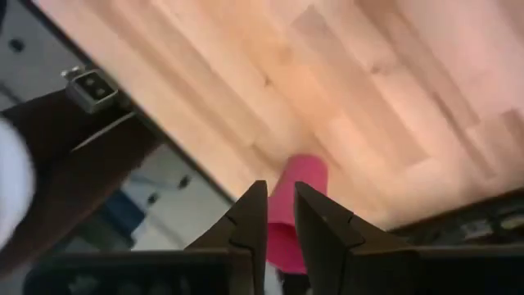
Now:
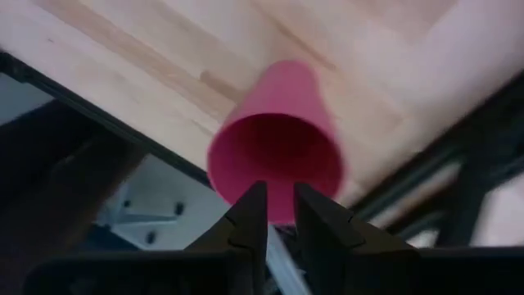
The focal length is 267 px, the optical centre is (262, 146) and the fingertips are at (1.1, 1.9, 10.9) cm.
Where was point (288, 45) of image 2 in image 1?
[311, 143]
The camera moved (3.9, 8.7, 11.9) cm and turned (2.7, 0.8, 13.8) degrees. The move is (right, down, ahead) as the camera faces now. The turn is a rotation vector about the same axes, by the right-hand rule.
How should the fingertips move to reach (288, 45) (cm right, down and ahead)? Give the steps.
Same point in image 1: (311, 143)
Lens distortion: small
Corrected for the turn = (311, 143) rotated by (-2.7, -0.8, -13.8) degrees = (307, 144)
Parallax in y = 144 − 45 = 99 px
Pixels from centre = 144 − 146 = -2 px
Depth = (focal length × move down − pixels from centre × move ahead) / parallax = (267 × 8.7 − (-2) × 11.9) / 99 = (2322.9 − (-23.8)) / 99 = 2346.7 / 99 = 23.7 cm
Right of the camera = (x − centre x) × depth / focal length = (288 − 262) × 23.7 / 267 = 2.3 cm
Down from the camera = (y − centre y) × depth / focal length = (45 − 146) × 23.7 / 267 = -9.0 cm
From the fingertips = (right, down, depth) − fingertips = (2.3, -9.0, 23.7) − (1.1, 1.9, 10.9) = (1.2, -10.9, 12.8) cm
Would the fingertips close on that exact spot? no
